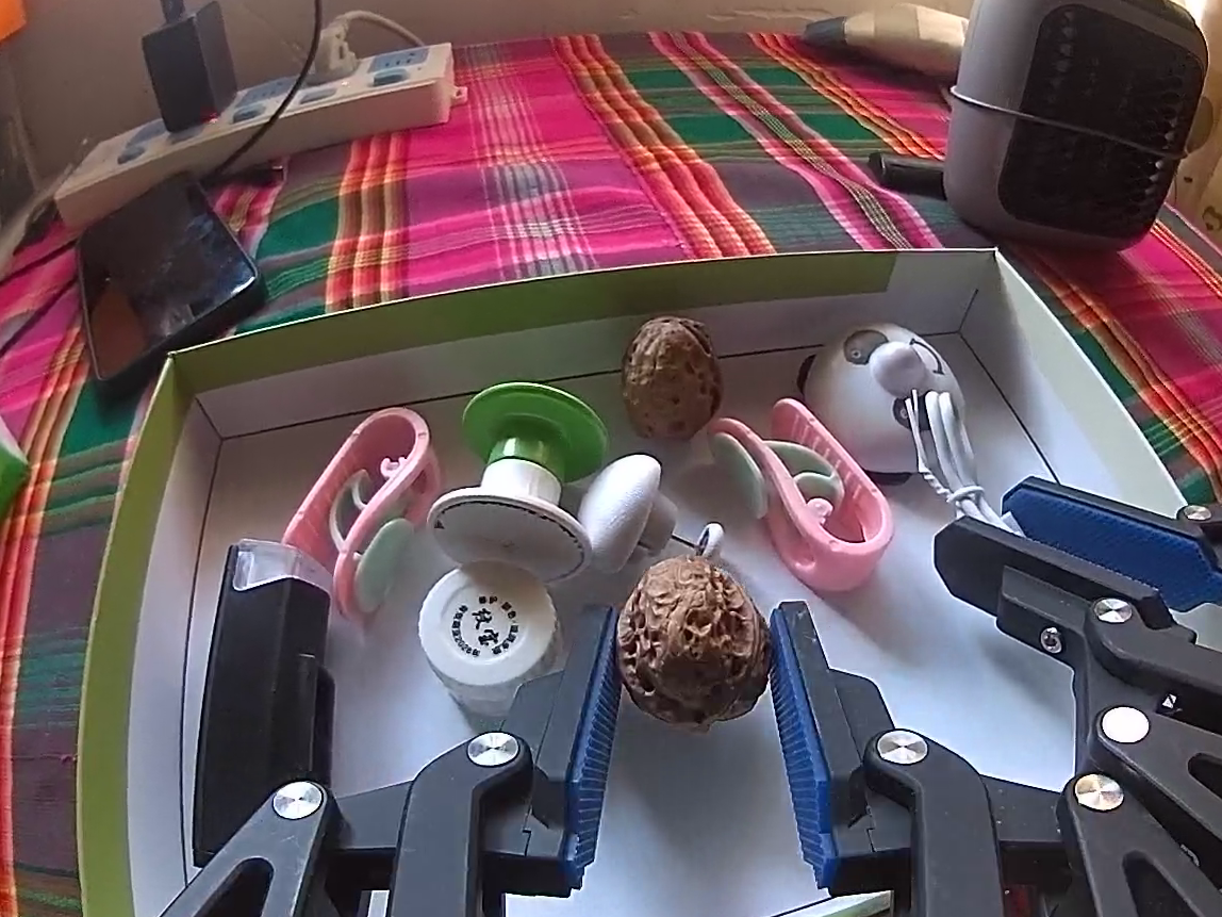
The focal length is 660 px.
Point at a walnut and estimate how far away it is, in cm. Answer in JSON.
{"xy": [691, 633], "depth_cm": 10.3}
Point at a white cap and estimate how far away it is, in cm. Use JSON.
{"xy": [490, 618], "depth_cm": 11.6}
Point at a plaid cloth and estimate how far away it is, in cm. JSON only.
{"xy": [584, 151], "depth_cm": 26.9}
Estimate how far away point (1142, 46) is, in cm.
17.6
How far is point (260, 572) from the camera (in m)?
0.11
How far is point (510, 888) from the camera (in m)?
0.07
